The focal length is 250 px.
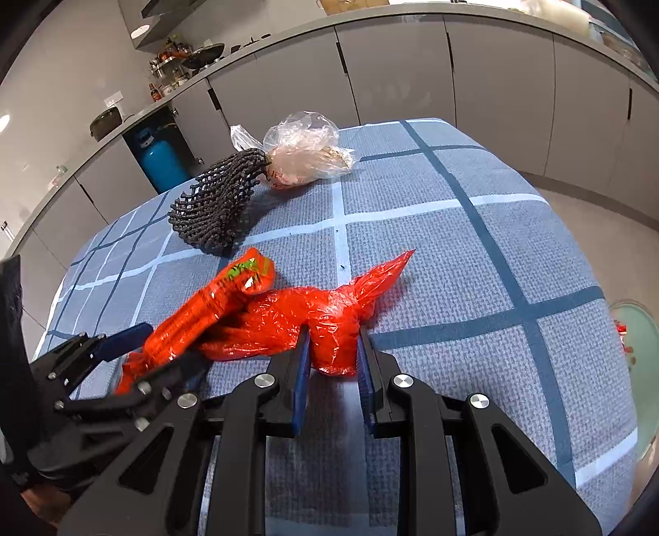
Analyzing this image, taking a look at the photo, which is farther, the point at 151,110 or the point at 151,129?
the point at 151,129

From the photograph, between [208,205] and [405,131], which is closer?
[208,205]

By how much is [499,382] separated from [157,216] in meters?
0.467

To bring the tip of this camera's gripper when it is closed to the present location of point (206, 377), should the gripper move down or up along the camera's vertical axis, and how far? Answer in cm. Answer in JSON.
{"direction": "down", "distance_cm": 3.4}

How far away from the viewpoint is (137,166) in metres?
1.180

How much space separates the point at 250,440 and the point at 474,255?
0.531ft

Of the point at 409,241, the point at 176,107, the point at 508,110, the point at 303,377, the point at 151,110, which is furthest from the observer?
the point at 176,107

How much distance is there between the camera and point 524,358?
0.330 ft

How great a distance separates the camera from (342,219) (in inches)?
8.08

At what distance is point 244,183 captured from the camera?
8.24 inches

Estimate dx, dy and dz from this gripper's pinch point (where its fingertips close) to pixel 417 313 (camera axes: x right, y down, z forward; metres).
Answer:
(0.049, -0.013, 0.010)

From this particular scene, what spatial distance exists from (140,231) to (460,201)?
17.58 inches

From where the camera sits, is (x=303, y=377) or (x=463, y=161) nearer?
(x=303, y=377)

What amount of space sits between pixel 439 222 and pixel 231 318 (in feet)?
0.526

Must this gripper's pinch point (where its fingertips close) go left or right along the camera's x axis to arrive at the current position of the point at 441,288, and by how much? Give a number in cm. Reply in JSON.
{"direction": "right", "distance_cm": 6.6}

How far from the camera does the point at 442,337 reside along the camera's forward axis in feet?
0.410

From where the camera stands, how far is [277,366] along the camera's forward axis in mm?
88

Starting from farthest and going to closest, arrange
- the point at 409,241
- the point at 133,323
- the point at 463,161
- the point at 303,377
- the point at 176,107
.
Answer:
the point at 176,107
the point at 463,161
the point at 133,323
the point at 409,241
the point at 303,377

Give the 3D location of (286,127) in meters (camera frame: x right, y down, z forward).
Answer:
(-0.042, -0.138, 0.216)

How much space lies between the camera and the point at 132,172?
3.776ft

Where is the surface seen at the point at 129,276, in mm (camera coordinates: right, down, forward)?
(-263, 7, 258)

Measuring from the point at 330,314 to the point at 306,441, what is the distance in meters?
0.068

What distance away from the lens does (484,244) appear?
0.153 m

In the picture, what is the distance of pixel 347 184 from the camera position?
9.35 inches

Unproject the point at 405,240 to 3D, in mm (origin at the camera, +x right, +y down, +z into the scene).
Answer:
(53, -21, 174)

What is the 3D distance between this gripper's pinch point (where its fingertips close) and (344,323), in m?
0.018

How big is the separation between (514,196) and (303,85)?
113.2 cm
